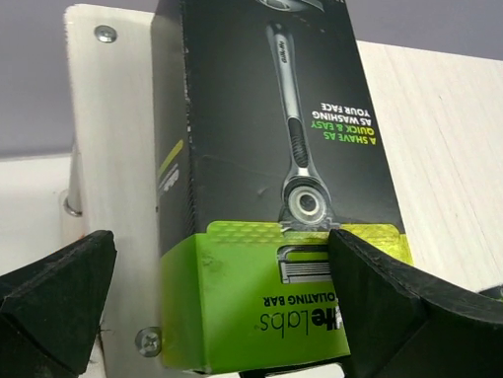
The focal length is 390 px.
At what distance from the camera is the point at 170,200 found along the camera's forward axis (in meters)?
0.154

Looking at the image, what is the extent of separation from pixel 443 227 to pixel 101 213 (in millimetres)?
222

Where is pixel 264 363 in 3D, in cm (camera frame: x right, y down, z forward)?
(0.4, 5.5, 12.2)

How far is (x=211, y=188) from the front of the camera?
0.136m

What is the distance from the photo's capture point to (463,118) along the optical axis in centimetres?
32.9

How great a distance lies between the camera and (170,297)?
14.7 centimetres

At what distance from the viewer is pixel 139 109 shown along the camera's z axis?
196 mm

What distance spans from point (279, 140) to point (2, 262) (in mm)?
426

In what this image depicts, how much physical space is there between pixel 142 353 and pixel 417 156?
22.8cm

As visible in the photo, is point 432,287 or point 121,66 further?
point 121,66

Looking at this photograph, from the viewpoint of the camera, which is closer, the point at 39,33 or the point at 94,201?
the point at 94,201

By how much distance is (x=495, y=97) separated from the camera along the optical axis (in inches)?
14.44

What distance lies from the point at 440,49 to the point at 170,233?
1.720ft

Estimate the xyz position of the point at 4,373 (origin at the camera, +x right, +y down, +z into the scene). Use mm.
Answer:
(-51, 38, 76)

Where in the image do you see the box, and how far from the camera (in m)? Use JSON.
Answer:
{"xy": [272, 148], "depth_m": 0.155}

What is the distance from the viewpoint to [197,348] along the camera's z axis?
12.0cm

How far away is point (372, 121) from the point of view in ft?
0.614

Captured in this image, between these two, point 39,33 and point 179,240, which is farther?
point 39,33
